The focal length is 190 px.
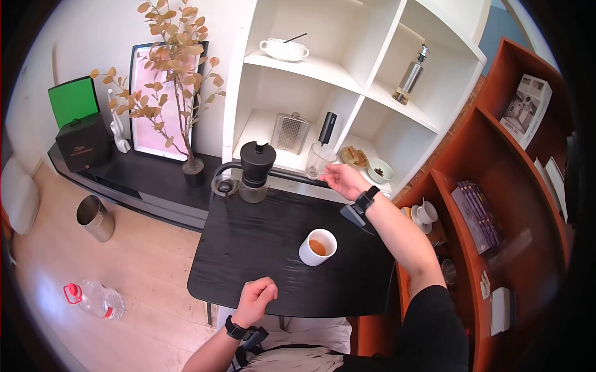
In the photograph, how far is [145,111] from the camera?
0.556m

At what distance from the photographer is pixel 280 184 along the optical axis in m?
1.102

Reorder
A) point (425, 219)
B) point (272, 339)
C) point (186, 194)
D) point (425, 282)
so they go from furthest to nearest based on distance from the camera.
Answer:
point (186, 194), point (425, 219), point (272, 339), point (425, 282)

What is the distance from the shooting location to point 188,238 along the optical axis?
1.027 m

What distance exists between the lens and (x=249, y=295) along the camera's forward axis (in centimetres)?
32.8

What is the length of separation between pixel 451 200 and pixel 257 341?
0.691m

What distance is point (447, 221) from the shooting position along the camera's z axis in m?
0.637

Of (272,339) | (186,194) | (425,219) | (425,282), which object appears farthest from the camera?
(186,194)

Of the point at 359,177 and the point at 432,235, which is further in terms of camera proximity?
the point at 432,235

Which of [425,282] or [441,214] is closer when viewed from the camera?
[425,282]

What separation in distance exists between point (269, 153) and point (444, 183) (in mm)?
612

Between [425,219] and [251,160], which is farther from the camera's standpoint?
[425,219]

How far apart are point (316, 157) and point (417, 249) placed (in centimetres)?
38.1

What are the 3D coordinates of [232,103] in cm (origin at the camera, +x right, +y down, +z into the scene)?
(-16.9, -23.0, 51.4)

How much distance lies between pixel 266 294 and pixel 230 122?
0.494 m

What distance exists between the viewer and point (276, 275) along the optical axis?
0.448m

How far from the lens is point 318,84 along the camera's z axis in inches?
29.43

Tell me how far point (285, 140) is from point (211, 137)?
0.447m

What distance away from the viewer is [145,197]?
85.7 cm

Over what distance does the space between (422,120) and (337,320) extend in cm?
73.4

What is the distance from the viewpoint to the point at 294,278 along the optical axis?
46.1 cm

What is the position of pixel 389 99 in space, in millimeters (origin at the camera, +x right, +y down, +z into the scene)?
(325, -270, 523)

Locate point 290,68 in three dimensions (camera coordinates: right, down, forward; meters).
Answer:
(-0.001, -0.309, 0.454)
